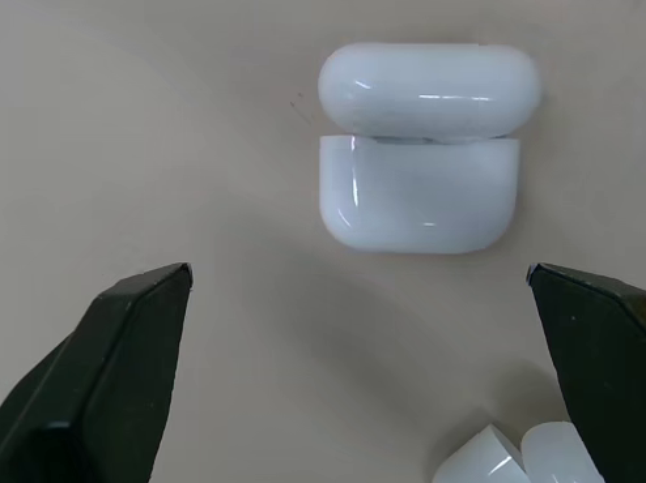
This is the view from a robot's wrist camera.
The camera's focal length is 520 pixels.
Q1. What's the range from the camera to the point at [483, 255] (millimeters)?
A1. Approx. 135 mm.

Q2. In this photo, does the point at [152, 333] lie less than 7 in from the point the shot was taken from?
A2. Yes.

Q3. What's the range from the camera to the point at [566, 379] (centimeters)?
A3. Approx. 8.9 cm.

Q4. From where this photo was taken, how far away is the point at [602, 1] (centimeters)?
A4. Approx. 13.0 cm.

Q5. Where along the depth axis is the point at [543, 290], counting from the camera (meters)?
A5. Approx. 0.098 m.

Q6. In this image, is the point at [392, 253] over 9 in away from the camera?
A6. No.

